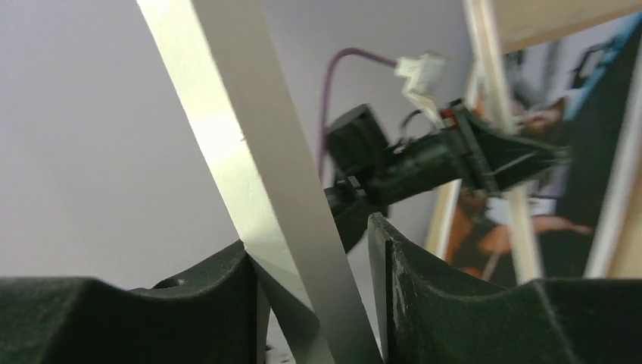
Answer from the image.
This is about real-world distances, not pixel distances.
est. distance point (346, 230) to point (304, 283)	27cm
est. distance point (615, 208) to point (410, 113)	40cm
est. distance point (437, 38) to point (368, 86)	17cm
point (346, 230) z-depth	36cm
